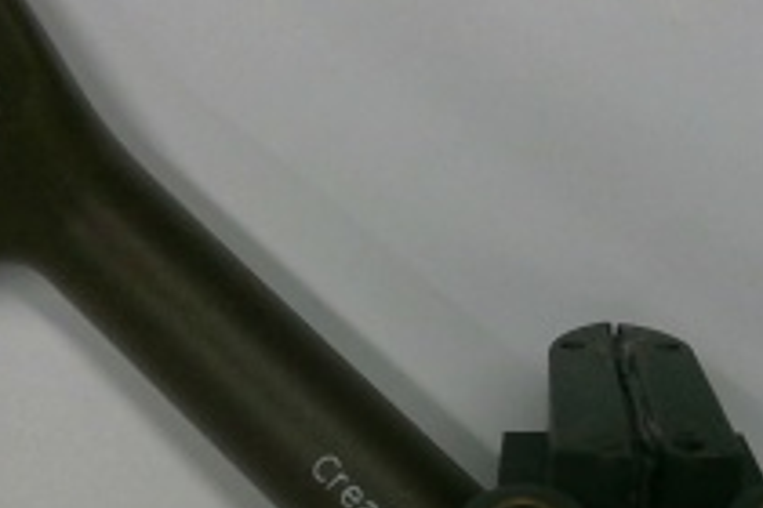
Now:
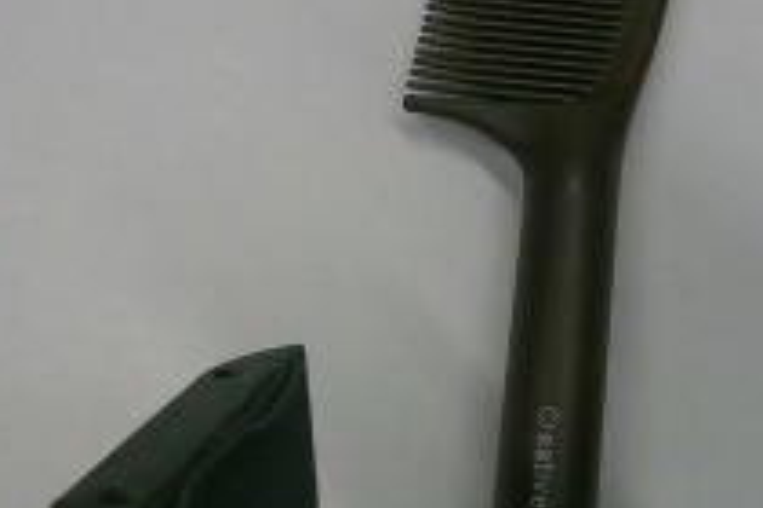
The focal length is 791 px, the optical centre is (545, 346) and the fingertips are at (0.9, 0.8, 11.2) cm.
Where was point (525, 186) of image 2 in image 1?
[41, 273]
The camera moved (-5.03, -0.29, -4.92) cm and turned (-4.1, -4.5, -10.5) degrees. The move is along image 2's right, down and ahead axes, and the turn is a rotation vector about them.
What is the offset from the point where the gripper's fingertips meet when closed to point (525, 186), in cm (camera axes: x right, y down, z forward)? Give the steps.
Same point in image 1: (41, 273)
Lens distortion: small
With the camera's turn undone = (41, 273) rotated by (4.1, 4.5, 10.5) degrees = (144, 138)
Shift in x = 144 − 525 = -381 px
Pixels from centre = 144 − 545 = -401 px
Depth = (focal length × move right − pixels from centre × move ahead) ÷ shift = (791 × (-5.03) − (-401) × (-4.92)) ÷ (-381) = (-3978.73 − 1972.92) ÷ (-381) = -5951.65 ÷ (-381) = 15.6 cm
Right of the camera = (x − centre x) × depth ÷ focal length = (525 − 545) × 15.6 ÷ 791 = -0.4 cm
Down from the camera = (y − centre y) × depth ÷ focal length = (186 − 346) × 15.6 ÷ 791 = -3.2 cm
Offset = (right, down, depth) − fingertips = (-0.4, -3.2, 15.6) − (0.9, 0.8, 11.2) = (-1.3, -4.0, 4.4) cm
Between the fingers? no
